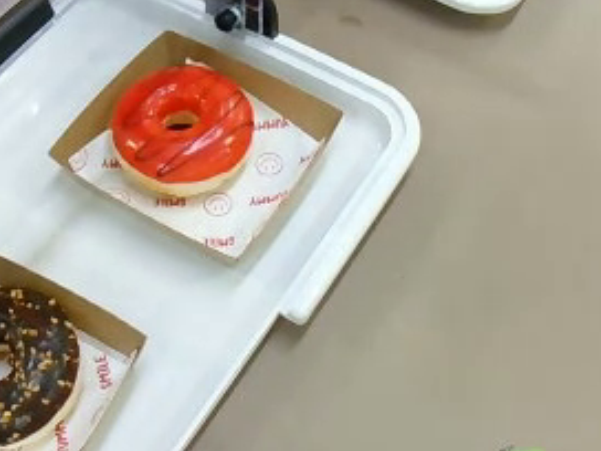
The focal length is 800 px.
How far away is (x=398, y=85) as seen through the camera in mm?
569

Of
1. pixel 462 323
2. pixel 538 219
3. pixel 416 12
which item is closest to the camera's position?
pixel 462 323

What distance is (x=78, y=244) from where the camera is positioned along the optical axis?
18.84 inches

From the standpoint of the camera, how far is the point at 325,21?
0.60 meters

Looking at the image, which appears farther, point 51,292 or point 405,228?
point 405,228

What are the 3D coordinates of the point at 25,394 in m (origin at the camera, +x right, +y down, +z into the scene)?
(-0.144, 0.089, 0.395)

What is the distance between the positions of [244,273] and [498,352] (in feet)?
0.53

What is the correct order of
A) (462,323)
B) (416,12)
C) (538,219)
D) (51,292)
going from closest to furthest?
(51,292) < (462,323) < (538,219) < (416,12)

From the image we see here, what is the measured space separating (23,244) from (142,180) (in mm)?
86

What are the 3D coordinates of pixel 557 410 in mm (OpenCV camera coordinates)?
(154, 109, 451)

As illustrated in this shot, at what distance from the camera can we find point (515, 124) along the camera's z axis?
558mm

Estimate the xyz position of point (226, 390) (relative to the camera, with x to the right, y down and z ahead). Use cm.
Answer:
(-4.1, 9.3, 44.3)

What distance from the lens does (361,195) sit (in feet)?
1.60

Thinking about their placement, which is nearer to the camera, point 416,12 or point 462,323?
point 462,323

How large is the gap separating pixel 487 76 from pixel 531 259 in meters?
0.15

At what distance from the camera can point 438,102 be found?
22.18 inches

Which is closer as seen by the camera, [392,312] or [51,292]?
[51,292]

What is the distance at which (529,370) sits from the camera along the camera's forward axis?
1.518 ft

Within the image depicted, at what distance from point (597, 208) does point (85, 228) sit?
1.121 ft

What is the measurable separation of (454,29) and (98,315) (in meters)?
0.35

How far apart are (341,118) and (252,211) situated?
82mm

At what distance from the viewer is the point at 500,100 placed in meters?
0.57

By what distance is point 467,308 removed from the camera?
18.95 inches
